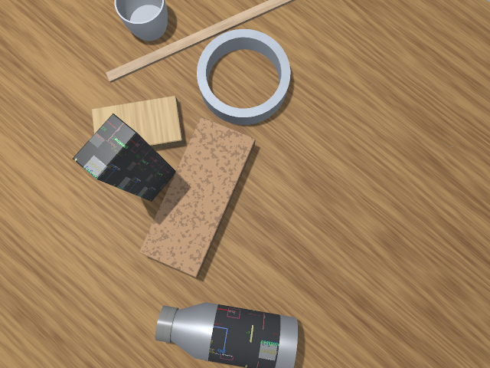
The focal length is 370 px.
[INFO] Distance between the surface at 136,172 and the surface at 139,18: 8.0 in
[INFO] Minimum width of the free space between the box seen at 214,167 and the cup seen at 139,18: 4.1 in
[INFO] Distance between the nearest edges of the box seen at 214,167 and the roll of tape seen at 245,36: 0.5 in
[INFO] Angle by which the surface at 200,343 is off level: 12 degrees
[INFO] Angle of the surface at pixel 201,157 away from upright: 90 degrees
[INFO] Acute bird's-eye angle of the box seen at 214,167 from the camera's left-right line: 67 degrees
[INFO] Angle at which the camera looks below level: 81 degrees
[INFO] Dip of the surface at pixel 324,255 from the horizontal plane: 0 degrees
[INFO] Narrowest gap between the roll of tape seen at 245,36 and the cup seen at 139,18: 2.0 in
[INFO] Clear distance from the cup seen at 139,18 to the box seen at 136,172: 5.0 in
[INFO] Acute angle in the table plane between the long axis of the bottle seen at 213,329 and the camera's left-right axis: 9 degrees
